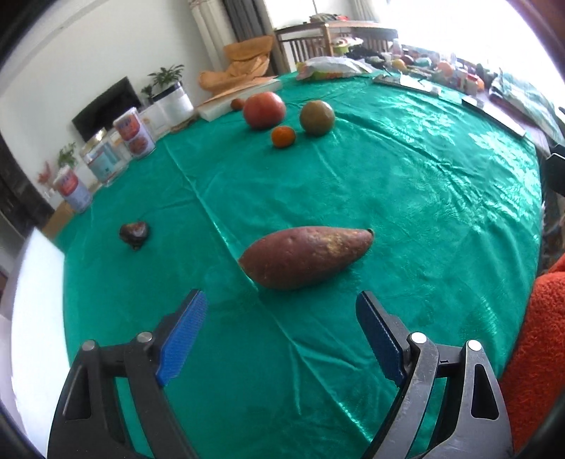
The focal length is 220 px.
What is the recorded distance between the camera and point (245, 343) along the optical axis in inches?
5.33

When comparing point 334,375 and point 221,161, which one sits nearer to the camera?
point 334,375

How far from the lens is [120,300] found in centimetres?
18.3

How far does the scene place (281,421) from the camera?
3.82 inches

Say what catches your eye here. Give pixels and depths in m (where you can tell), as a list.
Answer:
- brown sweet potato [305,257]: 0.128 m
- green tablecloth [406,198]: 0.174 m
- white board [32,318]
- small orange [283,136]: 0.255 m
- large red fruit [264,109]: 0.284 m
- small dark fruit [134,235]: 0.210 m

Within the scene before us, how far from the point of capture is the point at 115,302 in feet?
0.603

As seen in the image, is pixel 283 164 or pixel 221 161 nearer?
pixel 283 164

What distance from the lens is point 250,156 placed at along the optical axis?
0.903 ft

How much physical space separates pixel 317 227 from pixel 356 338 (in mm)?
76

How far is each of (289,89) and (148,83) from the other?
2.573m

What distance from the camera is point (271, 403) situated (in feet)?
0.348

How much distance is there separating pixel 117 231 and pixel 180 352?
0.284 metres

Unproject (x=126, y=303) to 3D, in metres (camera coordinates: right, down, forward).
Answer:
(-0.162, 0.073, 0.179)

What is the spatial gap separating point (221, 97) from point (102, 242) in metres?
0.415

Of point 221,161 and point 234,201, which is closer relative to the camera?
point 234,201

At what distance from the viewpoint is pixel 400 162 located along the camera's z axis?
203mm

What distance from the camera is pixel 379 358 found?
7.6 centimetres

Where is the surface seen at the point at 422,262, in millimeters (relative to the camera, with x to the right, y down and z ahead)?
(105, 22, 136)
